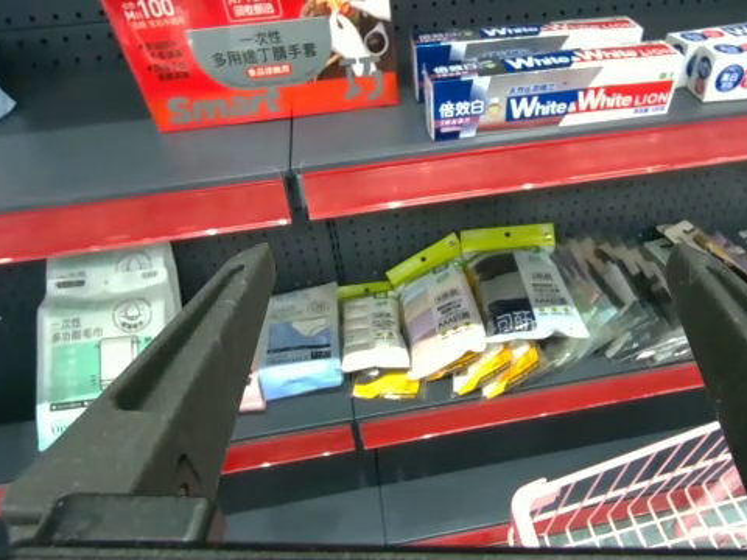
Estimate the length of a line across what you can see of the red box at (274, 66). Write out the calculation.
Actual size ≈ 23.6 cm
Opposite edges: (129, 66), (394, 66)
Apparent size = 394 − 129 = 265 px
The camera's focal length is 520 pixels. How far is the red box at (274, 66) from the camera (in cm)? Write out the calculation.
Distance from the camera = focal length × actual size / apparent size = 520 × 23.6 / 265 = 46.3 cm
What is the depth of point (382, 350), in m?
0.764
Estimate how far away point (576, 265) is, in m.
0.852
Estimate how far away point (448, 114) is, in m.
0.447
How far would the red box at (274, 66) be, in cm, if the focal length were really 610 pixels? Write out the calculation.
Distance from the camera = focal length × actual size / apparent size = 610 × 23.6 / 265 = 54.3 cm
